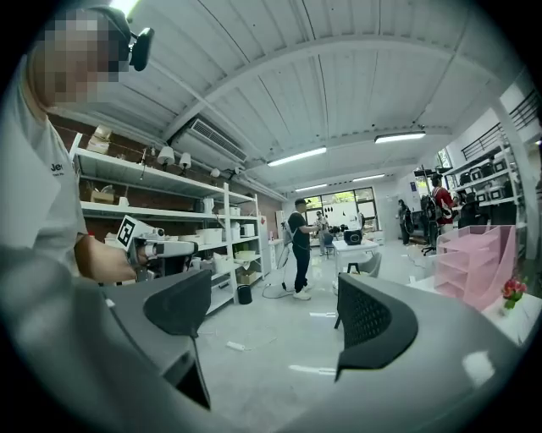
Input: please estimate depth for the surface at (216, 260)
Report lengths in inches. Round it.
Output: 65
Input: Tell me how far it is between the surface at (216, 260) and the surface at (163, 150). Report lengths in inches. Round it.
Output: 62
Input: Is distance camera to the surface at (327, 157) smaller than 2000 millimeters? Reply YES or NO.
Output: NO
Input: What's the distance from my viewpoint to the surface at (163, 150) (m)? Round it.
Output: 1.16
